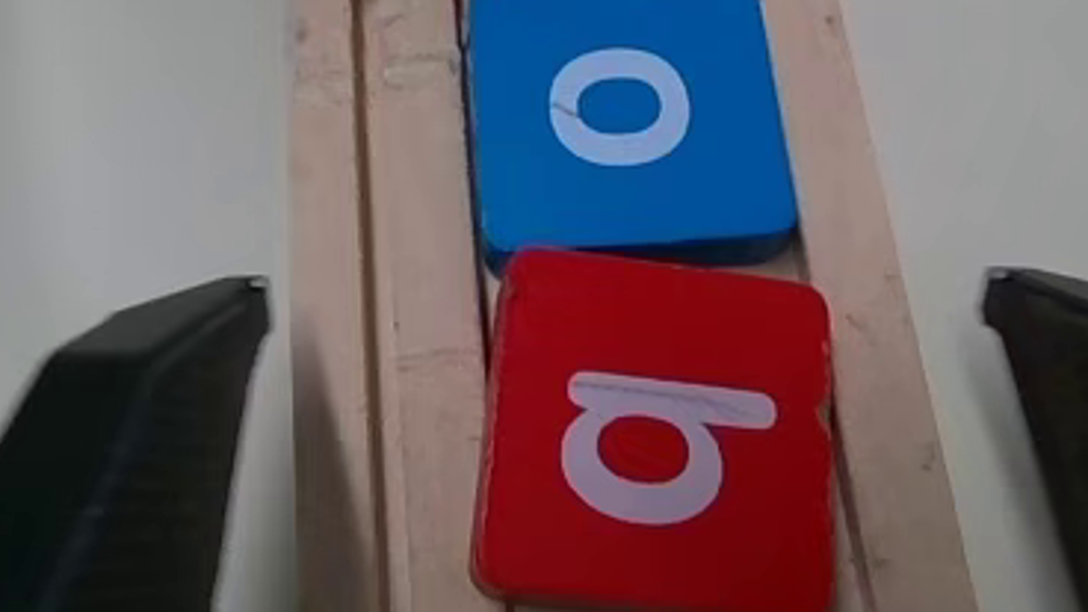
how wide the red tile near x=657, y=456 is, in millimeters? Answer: 29 mm
